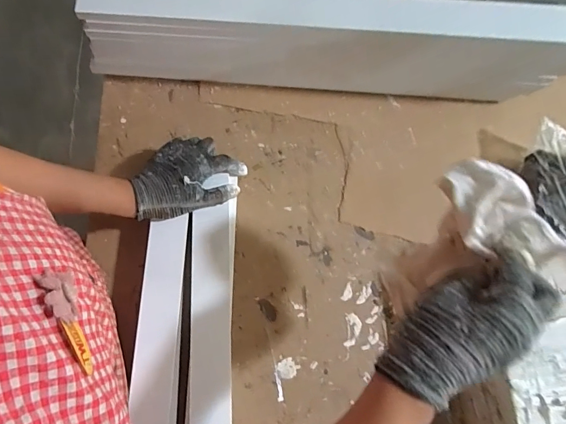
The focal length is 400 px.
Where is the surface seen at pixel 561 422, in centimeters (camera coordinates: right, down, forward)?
(29.0, 22.6, 49.1)

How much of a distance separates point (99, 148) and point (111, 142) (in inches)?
0.79

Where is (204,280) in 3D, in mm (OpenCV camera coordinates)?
(-101, 87, 496)

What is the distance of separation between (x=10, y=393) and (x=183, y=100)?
1.684 feet

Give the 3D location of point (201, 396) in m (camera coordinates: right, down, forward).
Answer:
(-0.097, 0.216, 0.456)

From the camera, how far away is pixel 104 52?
0.54 metres

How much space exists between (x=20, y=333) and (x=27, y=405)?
0.04m

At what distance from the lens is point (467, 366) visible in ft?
1.06

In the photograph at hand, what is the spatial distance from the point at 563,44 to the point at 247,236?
1.479 feet

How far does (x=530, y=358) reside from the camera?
50.2cm

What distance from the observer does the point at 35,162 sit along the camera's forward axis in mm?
401

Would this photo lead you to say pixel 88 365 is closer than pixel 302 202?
Yes

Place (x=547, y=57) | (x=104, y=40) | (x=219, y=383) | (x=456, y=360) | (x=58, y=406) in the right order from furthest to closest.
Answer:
(x=547, y=57)
(x=104, y=40)
(x=219, y=383)
(x=456, y=360)
(x=58, y=406)

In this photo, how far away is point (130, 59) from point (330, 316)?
1.543 feet

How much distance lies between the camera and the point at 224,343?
0.48 metres

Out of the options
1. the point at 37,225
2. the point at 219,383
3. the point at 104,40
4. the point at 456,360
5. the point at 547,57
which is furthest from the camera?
the point at 547,57

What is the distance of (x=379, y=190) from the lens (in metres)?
0.64

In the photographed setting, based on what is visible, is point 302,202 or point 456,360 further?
point 302,202

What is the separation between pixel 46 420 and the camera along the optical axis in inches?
7.47

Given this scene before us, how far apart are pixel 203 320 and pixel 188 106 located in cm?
33.4

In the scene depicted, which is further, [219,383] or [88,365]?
[219,383]

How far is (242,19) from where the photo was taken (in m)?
0.48

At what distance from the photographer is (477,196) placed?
0.36 m
